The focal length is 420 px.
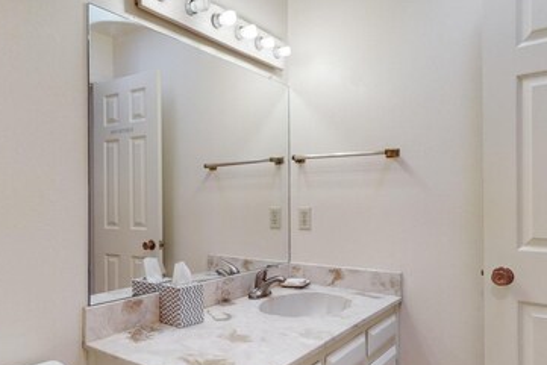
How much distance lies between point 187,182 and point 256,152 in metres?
0.50

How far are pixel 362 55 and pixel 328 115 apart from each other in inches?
12.4

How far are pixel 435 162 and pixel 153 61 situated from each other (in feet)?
4.02

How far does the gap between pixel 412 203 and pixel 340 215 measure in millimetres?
333

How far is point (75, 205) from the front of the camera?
3.80ft

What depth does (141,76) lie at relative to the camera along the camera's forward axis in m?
1.41

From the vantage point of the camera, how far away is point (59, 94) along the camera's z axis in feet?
3.73

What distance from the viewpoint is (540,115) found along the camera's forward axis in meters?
1.59

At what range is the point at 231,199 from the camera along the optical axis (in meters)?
1.87

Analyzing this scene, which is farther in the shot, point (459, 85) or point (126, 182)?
point (459, 85)

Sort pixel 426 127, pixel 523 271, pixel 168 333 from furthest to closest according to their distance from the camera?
pixel 426 127, pixel 523 271, pixel 168 333

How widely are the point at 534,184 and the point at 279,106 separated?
1.13 m

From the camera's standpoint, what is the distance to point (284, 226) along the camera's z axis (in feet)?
7.13

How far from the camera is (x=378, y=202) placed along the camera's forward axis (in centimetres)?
197

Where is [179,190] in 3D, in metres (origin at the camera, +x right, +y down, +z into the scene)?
(-0.38, 0.03, 1.60)

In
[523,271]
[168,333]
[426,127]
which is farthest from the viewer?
[426,127]

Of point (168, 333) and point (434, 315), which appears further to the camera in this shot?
point (434, 315)

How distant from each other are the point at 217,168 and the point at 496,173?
3.51ft

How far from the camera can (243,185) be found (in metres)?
1.95

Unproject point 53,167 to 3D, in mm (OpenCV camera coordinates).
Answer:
(-626, -43, 1108)

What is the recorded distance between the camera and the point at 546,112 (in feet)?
5.18

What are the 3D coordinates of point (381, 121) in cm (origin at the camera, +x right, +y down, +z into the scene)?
(47, -27, 198)

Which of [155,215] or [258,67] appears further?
[258,67]
